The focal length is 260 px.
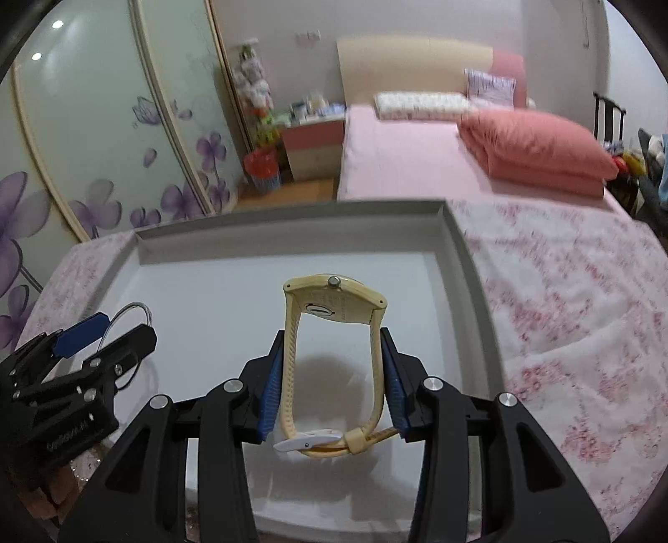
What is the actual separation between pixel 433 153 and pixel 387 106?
598mm

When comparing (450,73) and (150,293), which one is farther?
(450,73)

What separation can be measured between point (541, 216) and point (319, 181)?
176.2 cm

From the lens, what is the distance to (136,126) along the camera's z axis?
0.837 meters

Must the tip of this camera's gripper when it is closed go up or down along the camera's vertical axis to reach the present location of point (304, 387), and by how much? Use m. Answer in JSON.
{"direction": "down", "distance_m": 0.029}

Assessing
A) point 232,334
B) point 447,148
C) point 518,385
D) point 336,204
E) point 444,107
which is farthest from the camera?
point 444,107

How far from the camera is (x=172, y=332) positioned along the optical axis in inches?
6.83

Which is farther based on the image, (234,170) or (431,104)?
(234,170)

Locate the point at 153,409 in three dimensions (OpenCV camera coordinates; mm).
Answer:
(-56, 43, 57)

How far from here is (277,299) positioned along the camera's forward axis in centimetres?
18.2

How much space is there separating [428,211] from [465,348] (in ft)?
0.358

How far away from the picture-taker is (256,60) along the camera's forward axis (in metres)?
1.330

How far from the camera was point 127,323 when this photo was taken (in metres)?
0.186

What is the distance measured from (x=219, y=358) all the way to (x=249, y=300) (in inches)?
1.96

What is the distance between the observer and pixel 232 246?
8.81 inches

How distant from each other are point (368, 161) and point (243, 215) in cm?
90.0

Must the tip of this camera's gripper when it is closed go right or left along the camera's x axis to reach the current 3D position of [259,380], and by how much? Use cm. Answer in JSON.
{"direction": "left", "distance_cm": 2.7}

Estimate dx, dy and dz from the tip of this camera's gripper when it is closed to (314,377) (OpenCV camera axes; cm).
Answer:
(-1.2, 2.4, 1.0)

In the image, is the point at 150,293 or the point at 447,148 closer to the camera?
the point at 150,293

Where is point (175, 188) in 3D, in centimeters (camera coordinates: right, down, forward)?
(-90.0, -46.9, 121.1)

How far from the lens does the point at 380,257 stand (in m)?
0.195

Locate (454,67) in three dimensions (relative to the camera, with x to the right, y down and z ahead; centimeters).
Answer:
(87.2, -148.1, 127.3)

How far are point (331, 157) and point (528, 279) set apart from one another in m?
1.753

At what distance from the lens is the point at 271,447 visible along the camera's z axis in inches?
4.42

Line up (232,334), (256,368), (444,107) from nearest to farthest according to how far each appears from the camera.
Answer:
(256,368), (232,334), (444,107)

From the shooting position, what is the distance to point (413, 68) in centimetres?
135.4

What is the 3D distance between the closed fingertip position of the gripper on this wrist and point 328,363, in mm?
23
